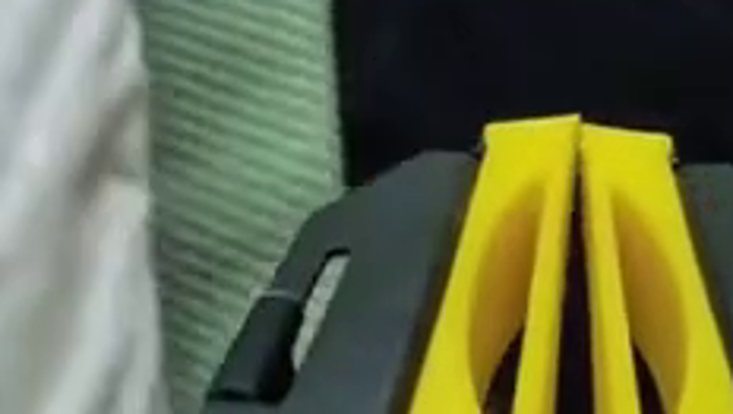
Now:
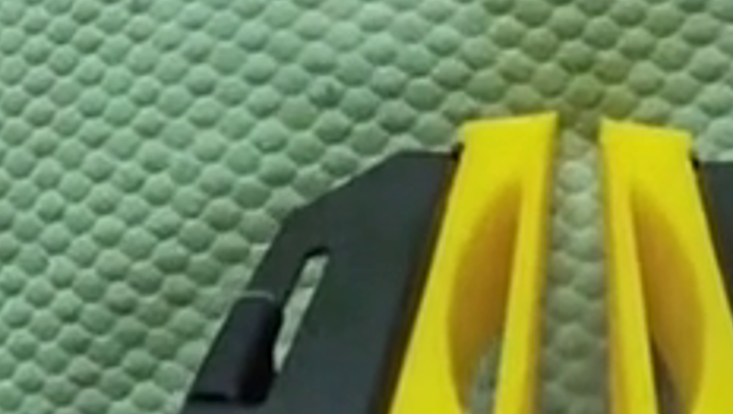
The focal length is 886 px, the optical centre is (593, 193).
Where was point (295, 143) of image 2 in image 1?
out of view
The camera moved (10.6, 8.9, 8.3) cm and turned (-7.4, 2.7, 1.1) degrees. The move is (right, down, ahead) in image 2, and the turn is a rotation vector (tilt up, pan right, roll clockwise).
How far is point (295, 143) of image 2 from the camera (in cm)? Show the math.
Match in image 1: out of view, so can't triangulate
Estimated depth ≈ 18.4 cm
